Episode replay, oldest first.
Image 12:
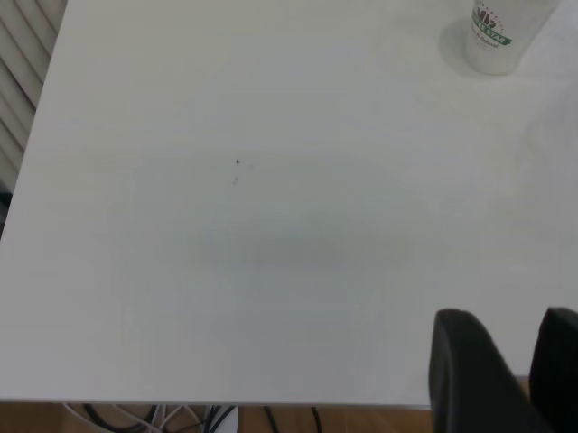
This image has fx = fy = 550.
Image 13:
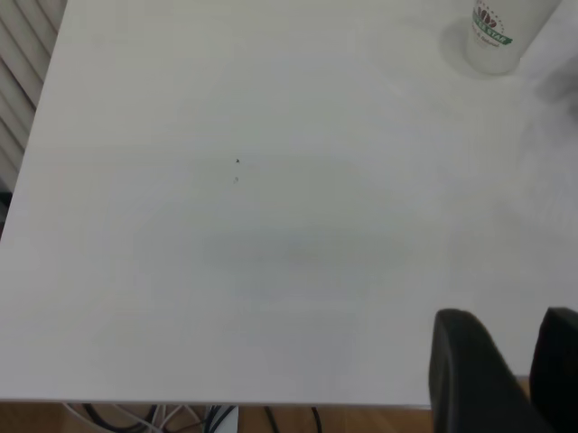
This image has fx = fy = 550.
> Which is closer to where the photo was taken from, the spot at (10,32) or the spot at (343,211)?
the spot at (343,211)
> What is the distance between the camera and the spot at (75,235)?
around 52.6 cm
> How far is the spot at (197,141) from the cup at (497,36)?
around 31.8 cm
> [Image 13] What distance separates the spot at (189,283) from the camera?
around 50.2 cm
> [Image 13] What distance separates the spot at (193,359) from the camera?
around 47.1 cm
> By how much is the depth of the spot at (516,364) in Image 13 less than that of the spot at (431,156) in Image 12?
9.4 cm
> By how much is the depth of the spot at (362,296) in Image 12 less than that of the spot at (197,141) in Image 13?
7.8 cm
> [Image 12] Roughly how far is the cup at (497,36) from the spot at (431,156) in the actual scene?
around 13.4 cm
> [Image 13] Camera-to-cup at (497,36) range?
around 55.4 cm
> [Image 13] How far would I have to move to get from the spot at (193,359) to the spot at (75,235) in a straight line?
around 16.9 cm
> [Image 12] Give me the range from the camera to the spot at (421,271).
around 50.3 cm
